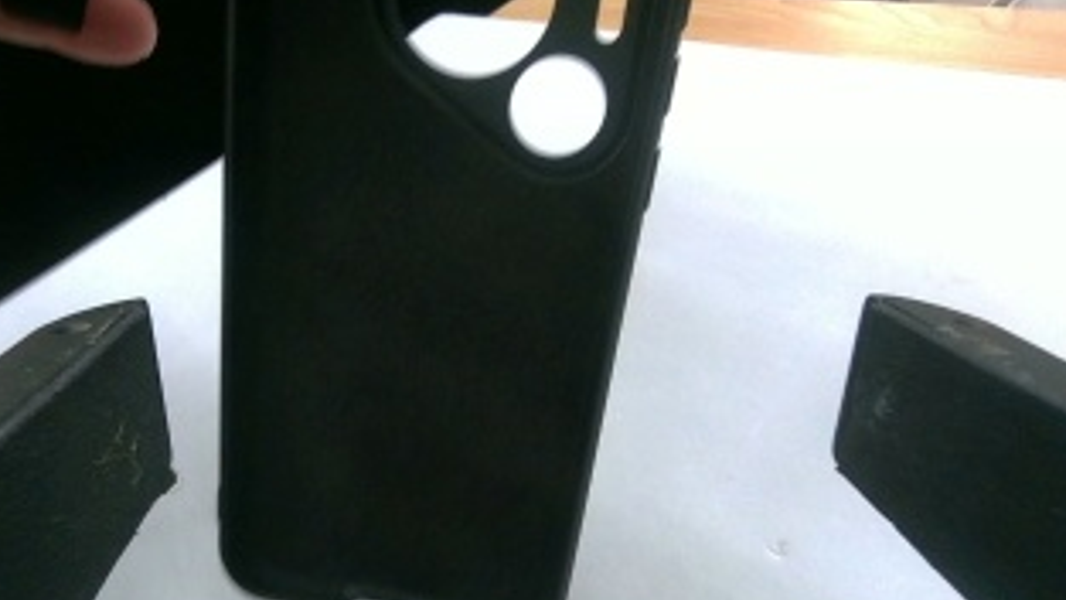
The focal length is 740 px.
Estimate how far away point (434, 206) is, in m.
0.14
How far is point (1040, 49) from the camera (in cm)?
35.3
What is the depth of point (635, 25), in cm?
12.6
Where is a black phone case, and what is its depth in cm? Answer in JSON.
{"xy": [430, 247], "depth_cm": 14.3}
